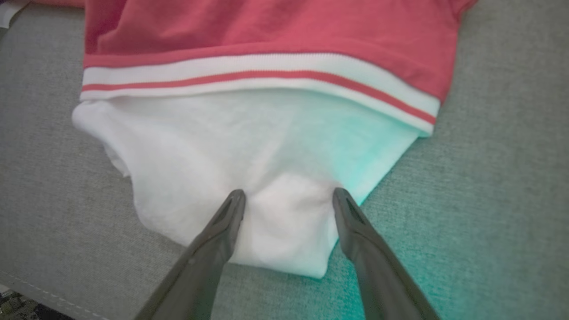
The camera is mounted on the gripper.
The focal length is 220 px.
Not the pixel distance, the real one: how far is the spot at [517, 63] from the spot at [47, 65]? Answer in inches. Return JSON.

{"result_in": 9.8}

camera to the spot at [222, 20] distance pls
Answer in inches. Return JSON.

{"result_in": 4.4}

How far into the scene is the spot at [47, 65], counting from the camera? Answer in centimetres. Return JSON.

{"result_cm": 12.0}

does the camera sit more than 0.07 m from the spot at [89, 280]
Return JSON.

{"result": true}

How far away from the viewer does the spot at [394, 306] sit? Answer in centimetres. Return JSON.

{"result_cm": 5.8}

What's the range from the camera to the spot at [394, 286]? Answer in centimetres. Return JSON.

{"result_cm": 6.2}

